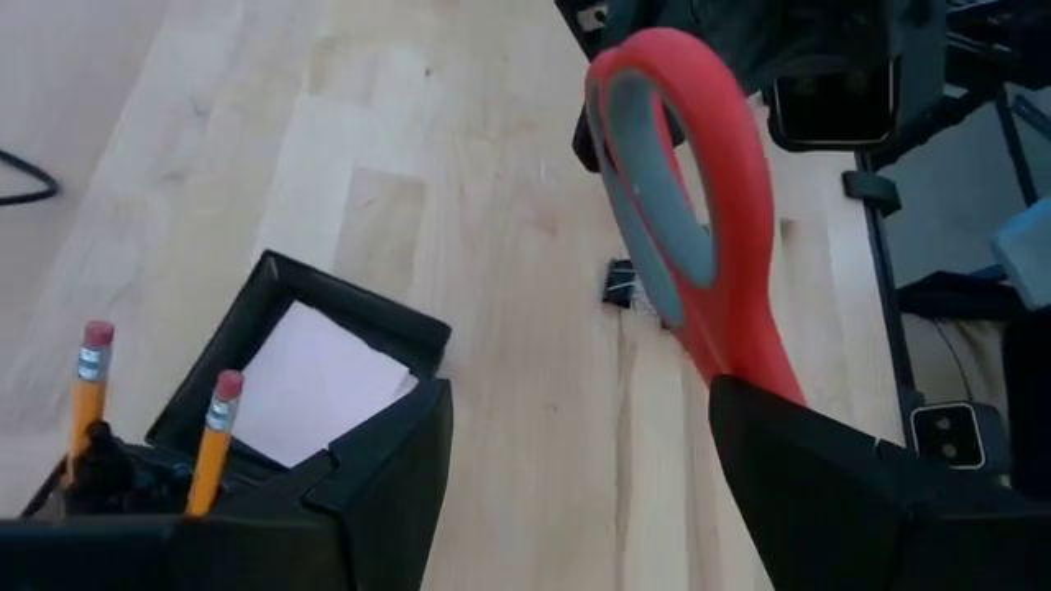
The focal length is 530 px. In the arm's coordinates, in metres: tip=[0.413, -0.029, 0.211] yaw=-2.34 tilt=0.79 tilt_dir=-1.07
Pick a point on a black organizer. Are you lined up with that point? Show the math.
Black organizer: at (314, 394)
Spot straight below the gripper: (441, 476)
Gap right in the image: about -0.071 m
Gap up in the image: about 0.039 m
Image right, in the arm's axes = (cos(yaw), sin(yaw)) = (cos(-2.34), sin(-2.34)) = (-0.696, -0.718)
Image up, in the arm's axes = (-sin(yaw), cos(yaw)) = (0.718, -0.696)
Move = gap right * image right + gap up * image up = -0.071 * (-0.696, -0.718) + 0.039 * (0.718, -0.696) = (0.077, 0.024) m
New position = tip + move = (0.413, -0.029) + (0.077, 0.024) = (0.490, -0.005) m
Distance to move = sqrt(0.077^2 + 0.024^2) = 0.081 m
Lined up (within 0.02 m)? 0.081 >= 0.02, so no
